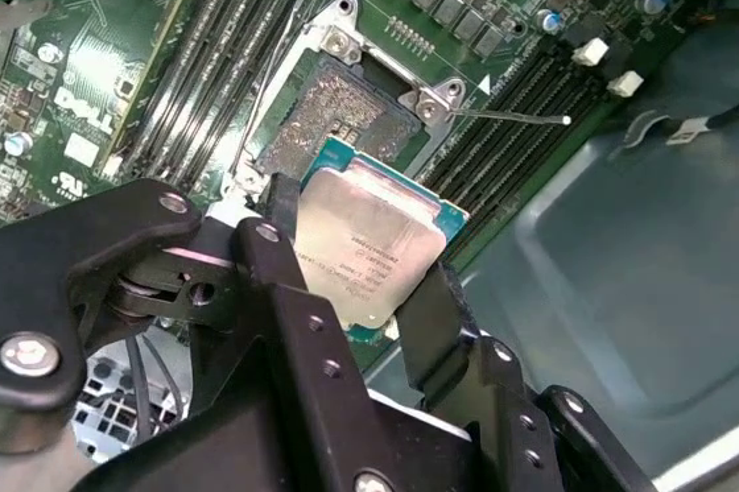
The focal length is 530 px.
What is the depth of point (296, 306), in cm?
8.8
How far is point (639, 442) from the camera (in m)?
0.140
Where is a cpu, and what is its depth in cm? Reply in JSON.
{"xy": [371, 247], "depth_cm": 14.5}
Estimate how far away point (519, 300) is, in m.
0.220
